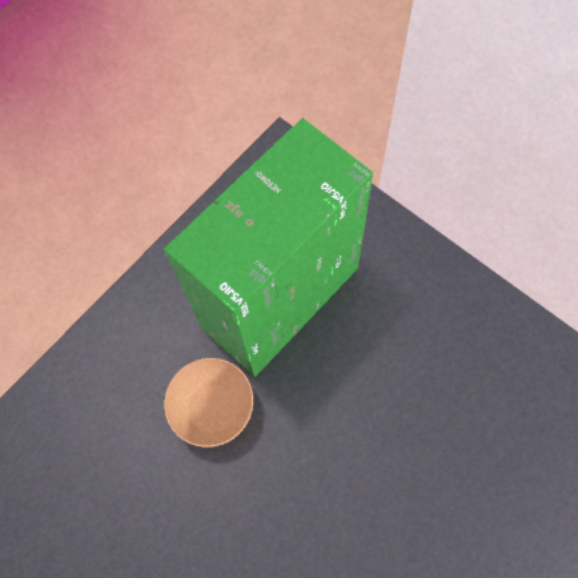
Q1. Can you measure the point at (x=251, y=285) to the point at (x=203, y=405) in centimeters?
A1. 24.9

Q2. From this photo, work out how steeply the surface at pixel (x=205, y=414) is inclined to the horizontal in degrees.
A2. 0

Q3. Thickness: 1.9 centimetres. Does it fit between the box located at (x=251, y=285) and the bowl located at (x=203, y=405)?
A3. No

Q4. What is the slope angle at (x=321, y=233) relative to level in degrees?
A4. 89

